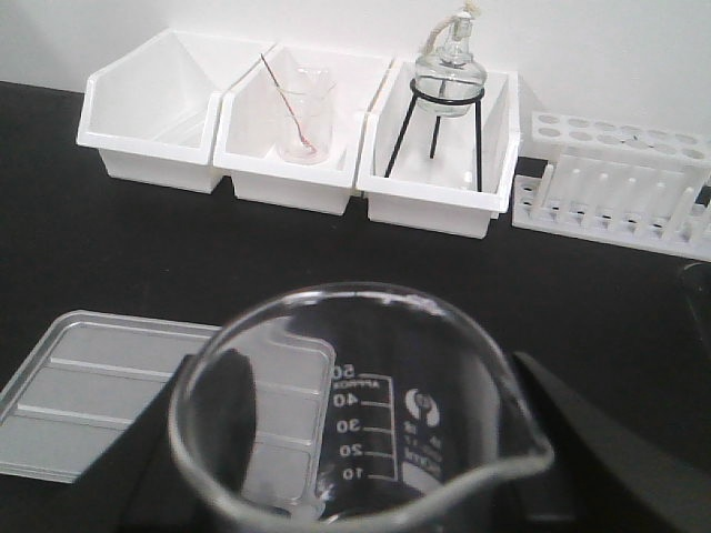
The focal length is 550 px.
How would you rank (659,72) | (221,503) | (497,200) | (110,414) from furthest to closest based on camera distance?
1. (659,72)
2. (497,200)
3. (110,414)
4. (221,503)

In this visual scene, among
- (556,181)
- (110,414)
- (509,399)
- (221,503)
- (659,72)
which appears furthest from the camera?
(659,72)

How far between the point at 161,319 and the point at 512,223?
0.39 metres

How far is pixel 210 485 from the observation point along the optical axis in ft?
0.25

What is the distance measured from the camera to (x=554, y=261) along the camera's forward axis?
0.57 meters

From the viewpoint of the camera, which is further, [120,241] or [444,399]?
[120,241]

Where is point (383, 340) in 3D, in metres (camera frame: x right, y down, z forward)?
(0.006, 0.020, 0.115)

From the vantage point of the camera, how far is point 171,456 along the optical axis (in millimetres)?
80

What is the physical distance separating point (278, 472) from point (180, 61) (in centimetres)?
73.2

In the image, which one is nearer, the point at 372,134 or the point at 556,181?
the point at 372,134

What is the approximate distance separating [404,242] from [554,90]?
0.980 ft

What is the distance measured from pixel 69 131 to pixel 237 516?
78.8 cm

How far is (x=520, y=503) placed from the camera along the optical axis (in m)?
0.08

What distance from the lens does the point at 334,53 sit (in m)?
0.72

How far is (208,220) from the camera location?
23.50 inches

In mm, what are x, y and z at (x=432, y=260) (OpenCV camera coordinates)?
(79, 13, 564)

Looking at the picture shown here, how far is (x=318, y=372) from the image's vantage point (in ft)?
0.38

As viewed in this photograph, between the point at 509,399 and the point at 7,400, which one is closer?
the point at 509,399

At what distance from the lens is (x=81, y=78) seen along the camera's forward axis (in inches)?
32.67

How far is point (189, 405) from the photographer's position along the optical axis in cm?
9.1

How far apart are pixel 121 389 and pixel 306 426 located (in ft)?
1.12

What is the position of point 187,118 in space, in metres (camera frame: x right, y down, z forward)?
(-0.235, -0.180, 0.765)

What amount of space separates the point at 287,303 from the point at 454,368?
0.119ft
